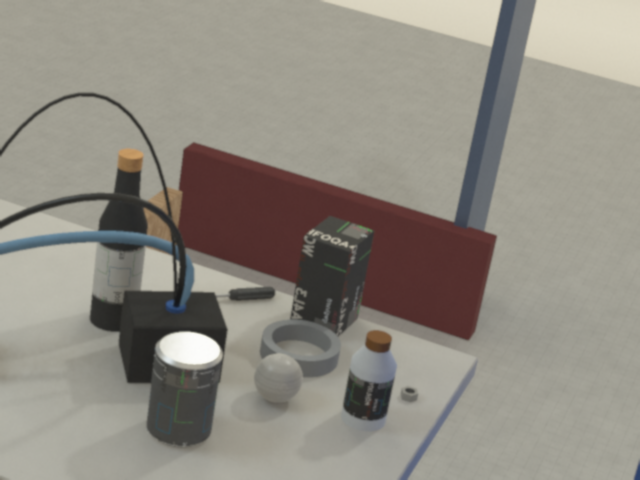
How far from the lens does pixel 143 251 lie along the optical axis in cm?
182.9

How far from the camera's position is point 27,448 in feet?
5.28

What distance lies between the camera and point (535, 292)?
4265 millimetres

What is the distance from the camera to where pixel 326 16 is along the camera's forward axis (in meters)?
6.28

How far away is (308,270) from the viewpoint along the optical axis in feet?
6.22

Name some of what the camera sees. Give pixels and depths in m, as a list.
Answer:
- bottle [370, 383]: 1.715 m

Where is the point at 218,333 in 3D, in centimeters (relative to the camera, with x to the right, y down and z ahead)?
(-12.0, 11.0, 175.2)

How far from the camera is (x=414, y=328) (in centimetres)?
396.4

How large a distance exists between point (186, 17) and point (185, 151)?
6.702ft

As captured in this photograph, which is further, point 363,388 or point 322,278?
point 322,278

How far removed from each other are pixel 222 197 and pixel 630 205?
5.157 ft

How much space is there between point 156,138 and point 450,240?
135.5 cm

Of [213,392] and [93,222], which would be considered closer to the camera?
[213,392]

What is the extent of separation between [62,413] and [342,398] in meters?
0.34

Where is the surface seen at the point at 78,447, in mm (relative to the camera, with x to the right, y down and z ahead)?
(-264, 227, 1627)

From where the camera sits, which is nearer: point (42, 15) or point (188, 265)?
point (188, 265)

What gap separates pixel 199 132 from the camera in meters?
4.94

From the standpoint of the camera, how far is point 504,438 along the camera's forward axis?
3.55 meters
